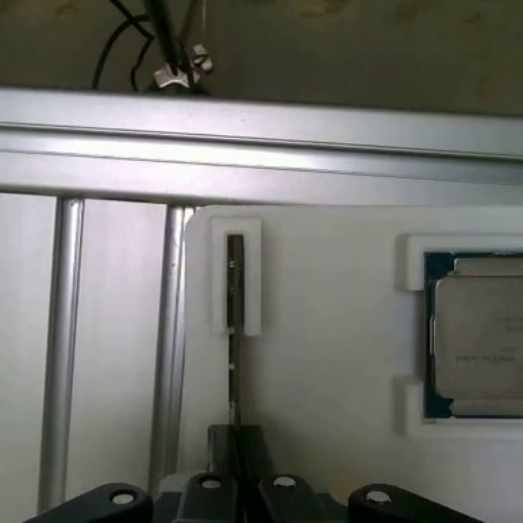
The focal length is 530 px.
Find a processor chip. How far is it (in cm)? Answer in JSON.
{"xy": [500, 310], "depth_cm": 16.3}
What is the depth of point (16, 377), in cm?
19.1
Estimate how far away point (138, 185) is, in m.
0.19
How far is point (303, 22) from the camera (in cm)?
104.3
